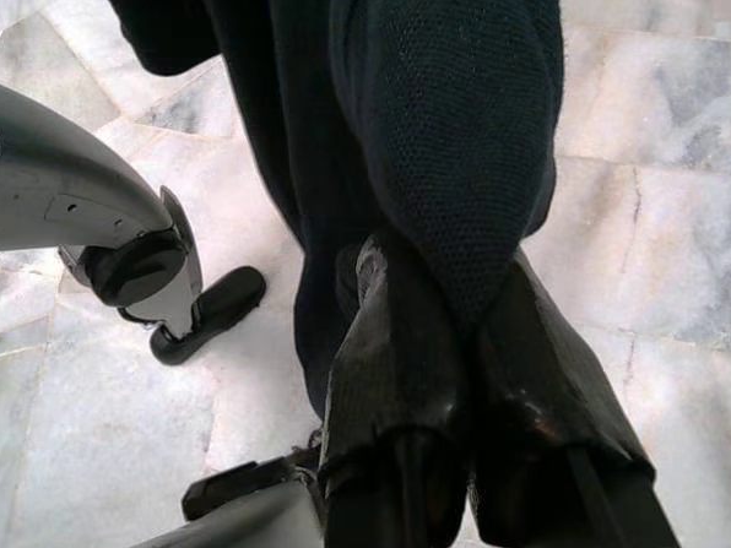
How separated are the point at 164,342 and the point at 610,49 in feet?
2.887

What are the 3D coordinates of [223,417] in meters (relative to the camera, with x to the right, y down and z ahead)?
(-0.197, 0.200, 0.686)

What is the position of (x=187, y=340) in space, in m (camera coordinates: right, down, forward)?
(-0.246, 0.091, 0.680)

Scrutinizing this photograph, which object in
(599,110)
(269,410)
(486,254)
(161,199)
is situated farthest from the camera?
(599,110)

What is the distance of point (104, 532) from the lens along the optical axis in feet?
2.150

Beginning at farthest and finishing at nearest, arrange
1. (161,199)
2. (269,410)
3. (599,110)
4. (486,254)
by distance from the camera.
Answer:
1. (599,110)
2. (269,410)
3. (161,199)
4. (486,254)

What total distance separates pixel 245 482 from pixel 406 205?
338mm

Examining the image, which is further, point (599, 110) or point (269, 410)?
point (599, 110)

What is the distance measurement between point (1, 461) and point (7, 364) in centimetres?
13.6

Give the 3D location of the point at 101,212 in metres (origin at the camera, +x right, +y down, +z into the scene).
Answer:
(-0.176, -0.041, 0.326)

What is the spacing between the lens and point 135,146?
2.732 feet

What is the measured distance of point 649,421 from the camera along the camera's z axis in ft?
2.143

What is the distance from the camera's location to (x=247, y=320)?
728mm

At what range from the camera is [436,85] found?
0.068m

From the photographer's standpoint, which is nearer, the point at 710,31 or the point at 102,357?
the point at 102,357

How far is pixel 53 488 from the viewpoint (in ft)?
2.216

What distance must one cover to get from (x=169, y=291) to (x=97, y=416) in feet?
1.156

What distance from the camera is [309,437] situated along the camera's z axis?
2.198ft

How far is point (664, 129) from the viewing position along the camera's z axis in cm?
79.0

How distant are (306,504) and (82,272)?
0.255 meters

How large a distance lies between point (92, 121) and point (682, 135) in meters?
0.999

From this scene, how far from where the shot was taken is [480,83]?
68mm

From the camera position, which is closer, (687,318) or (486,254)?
(486,254)
